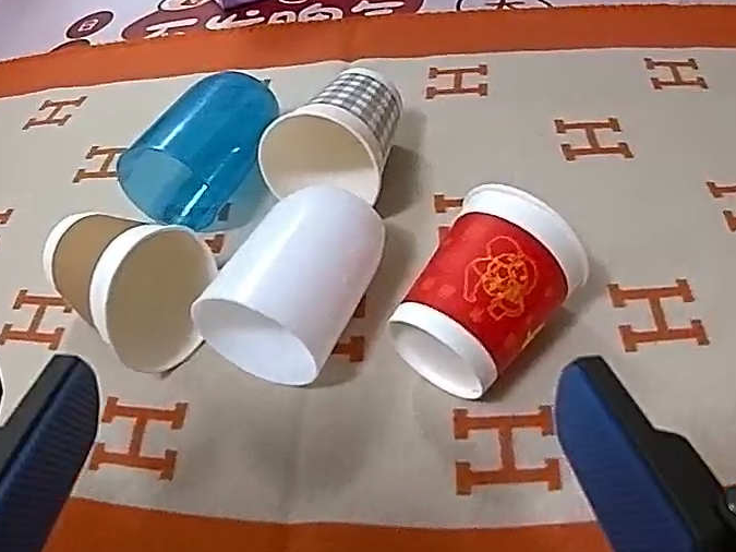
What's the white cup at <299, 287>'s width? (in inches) 2.4 inches or so.
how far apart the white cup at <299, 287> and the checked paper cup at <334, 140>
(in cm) Roughly 10.3 centimetres in a straight line.
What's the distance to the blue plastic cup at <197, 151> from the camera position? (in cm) Its depth is about 37.8 centimetres.
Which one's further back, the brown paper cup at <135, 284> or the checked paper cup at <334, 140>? The checked paper cup lies farther out.
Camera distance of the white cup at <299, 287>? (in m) Around 0.289 metres.
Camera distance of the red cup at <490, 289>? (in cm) That's 26.5 centimetres.
